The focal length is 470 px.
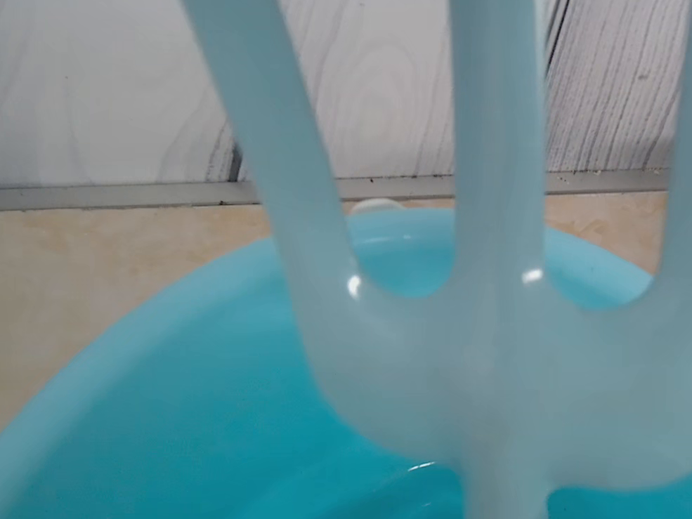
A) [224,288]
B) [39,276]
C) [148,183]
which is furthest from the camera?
[148,183]

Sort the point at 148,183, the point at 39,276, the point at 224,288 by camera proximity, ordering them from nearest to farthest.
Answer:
the point at 224,288, the point at 39,276, the point at 148,183

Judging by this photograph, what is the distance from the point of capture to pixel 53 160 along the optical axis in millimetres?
432

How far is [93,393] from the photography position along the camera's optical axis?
12.3cm

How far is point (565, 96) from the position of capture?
1.037 ft

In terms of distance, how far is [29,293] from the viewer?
1.273ft

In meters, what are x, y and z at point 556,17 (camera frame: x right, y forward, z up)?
(0.130, 0.281, 0.140)

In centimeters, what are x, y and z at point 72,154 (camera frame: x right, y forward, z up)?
(-18.6, 42.5, 6.8)

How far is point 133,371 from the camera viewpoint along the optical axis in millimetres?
125

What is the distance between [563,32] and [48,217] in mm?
381

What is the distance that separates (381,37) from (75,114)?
0.216 m

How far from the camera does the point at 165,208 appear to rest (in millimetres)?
407

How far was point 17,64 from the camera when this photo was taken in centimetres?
36.7

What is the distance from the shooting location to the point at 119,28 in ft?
1.108

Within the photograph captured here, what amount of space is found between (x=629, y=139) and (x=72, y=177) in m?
0.430

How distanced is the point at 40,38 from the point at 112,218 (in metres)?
0.110

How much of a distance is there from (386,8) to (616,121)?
7.07 inches

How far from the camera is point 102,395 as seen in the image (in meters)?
0.123

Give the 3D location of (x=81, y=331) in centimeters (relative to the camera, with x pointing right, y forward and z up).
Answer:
(-16.2, 36.5, -4.7)

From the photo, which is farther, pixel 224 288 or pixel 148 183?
pixel 148 183

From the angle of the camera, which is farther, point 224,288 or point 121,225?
point 121,225
